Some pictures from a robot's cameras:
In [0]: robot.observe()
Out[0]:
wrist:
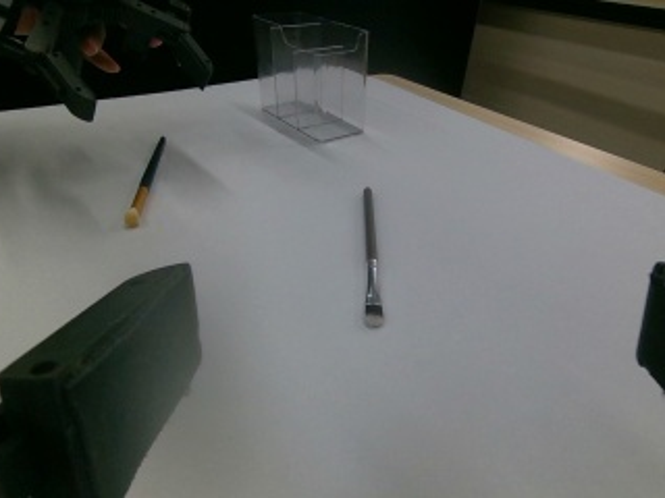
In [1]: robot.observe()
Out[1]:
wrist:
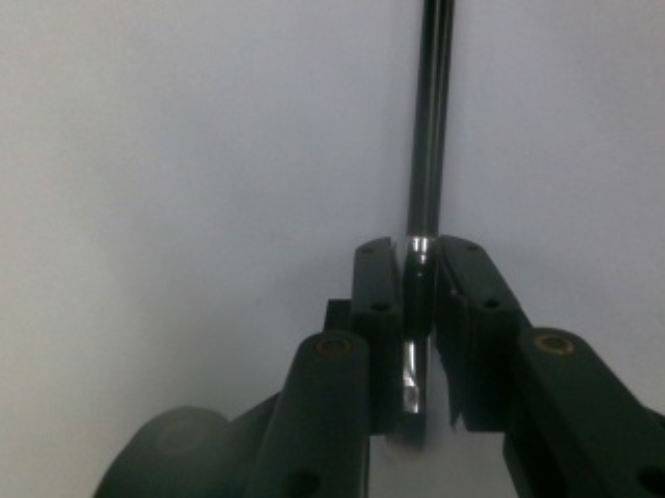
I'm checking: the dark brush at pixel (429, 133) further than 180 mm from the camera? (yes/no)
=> No.
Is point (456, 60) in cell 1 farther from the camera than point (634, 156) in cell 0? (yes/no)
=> No.
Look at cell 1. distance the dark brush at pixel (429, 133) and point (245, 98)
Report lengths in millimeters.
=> Approx. 46 mm.
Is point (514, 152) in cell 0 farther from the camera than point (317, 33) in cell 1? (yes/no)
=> Yes.
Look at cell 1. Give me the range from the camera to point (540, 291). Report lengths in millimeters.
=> Approx. 103 mm.
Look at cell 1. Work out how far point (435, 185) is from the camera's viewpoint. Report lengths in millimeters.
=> Approx. 102 mm.
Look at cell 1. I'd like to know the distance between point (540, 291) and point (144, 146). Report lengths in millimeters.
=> Approx. 103 mm.
